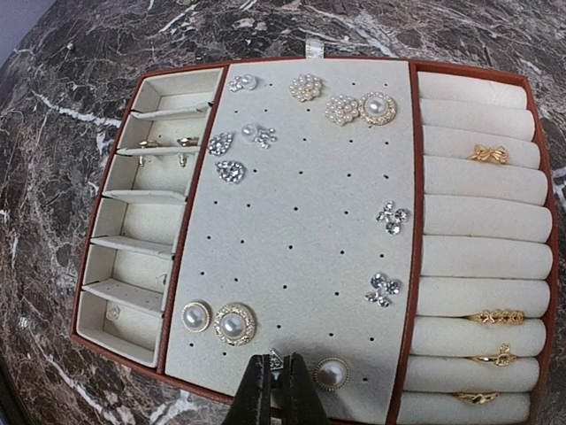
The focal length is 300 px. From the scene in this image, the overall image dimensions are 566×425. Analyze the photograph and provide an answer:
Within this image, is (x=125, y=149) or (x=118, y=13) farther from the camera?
(x=118, y=13)

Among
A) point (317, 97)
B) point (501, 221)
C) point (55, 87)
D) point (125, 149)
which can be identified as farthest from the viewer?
point (55, 87)

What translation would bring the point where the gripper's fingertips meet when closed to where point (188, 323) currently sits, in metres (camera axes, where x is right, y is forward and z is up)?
(-0.033, 0.014, 0.010)

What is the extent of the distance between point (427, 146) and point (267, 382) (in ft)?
0.33

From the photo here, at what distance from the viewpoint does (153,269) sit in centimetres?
14.2

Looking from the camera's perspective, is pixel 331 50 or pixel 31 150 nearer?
pixel 331 50

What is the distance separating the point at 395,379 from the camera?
0.286 ft

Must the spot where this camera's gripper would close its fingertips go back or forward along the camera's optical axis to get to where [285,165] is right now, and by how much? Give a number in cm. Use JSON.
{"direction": "forward", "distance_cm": 2.4}

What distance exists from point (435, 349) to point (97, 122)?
24.4cm

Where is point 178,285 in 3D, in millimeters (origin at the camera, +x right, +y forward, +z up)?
(-39, 115, -29)

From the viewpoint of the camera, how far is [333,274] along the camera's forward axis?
10.2cm

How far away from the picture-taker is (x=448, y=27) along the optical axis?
14.3 centimetres

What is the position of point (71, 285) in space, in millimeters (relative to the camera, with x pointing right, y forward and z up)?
(-129, 159, -46)

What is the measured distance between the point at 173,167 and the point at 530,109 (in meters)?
0.18

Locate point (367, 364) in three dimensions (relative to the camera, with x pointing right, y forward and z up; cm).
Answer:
(3.1, 9.0, -5.1)

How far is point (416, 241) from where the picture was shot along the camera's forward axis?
0.10m

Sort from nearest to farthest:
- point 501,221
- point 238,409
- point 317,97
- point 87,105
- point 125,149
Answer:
point 238,409, point 501,221, point 317,97, point 125,149, point 87,105

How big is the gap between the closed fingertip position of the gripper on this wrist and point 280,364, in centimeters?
0.2

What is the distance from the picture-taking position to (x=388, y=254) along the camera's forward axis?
3.89 inches

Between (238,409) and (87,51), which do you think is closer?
(238,409)

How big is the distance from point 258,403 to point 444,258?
0.08 meters

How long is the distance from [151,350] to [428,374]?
4.72 inches

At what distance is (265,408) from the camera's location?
65mm

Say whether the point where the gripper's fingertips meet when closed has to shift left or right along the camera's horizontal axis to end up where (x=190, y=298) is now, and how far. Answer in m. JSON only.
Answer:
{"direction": "left", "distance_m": 0.033}

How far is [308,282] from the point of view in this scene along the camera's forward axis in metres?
0.10

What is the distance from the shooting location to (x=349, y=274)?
0.10 m

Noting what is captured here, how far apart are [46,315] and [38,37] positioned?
43.3cm
